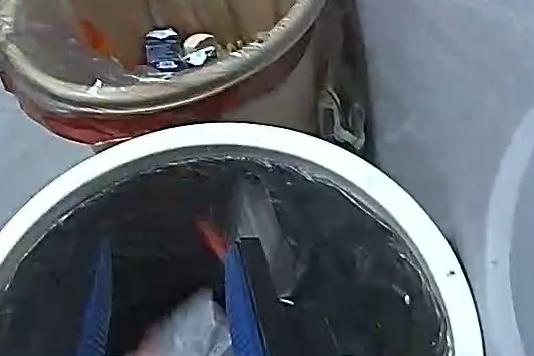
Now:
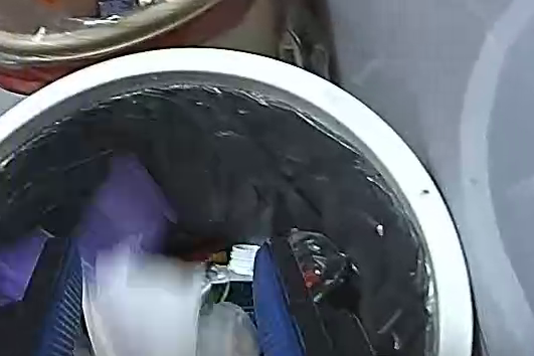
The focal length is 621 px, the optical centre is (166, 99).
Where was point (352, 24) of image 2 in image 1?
[390, 92]
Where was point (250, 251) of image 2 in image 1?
hidden
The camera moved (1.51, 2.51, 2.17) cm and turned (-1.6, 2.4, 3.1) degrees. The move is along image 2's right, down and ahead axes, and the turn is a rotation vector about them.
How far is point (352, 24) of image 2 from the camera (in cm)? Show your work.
In image 1: (390, 92)
Lens distortion: too large to triangulate
Depth ≈ 38.9 cm
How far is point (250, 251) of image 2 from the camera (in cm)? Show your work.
In image 1: hidden, so can't triangulate
Depth ≈ 36.5 cm
